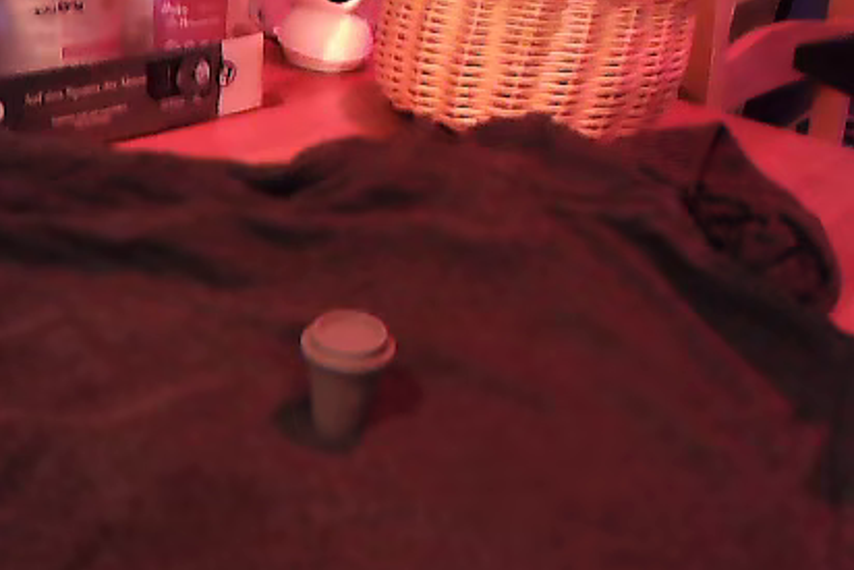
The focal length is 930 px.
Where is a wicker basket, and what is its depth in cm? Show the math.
Pixel: (481, 40)
Opposite edges: (379, 22), (688, 54)
Size in the image = √((688 - 379)² + (54 - 22)²) = 311 px
Actual size ≈ 21.5 cm
Distance from the camera = focal length · actual size / size in the image = 930 · 21.5 / 311 = 64.3 cm
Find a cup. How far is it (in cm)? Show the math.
Pixel: (347, 345)
Opposite edges: (342, 309), (360, 426)
Size in the image = √((360 - 342)² + (426 - 309)²) = 118 px
Actual size ≈ 4.6 cm
Distance from the camera = focal length · actual size / size in the image = 930 · 4.6 / 118 = 36.3 cm
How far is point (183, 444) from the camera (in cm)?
35.1
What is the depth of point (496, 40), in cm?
62.1
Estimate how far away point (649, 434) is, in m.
0.377
